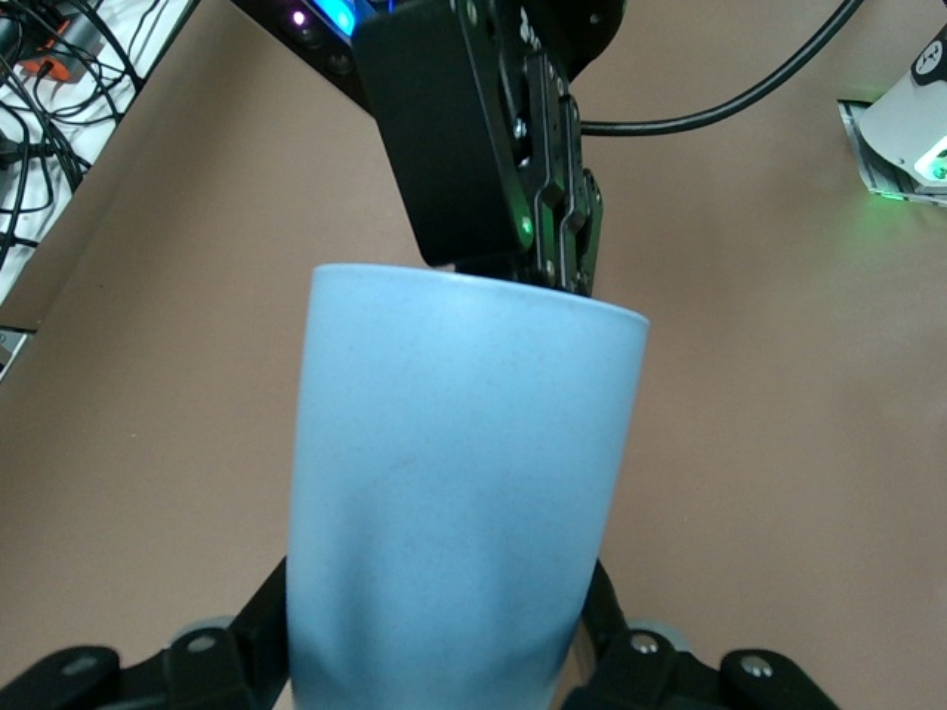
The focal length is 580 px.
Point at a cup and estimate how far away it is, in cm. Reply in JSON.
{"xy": [465, 400], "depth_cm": 10.3}
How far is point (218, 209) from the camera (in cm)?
61.1
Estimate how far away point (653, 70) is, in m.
0.795
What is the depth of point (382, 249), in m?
0.605
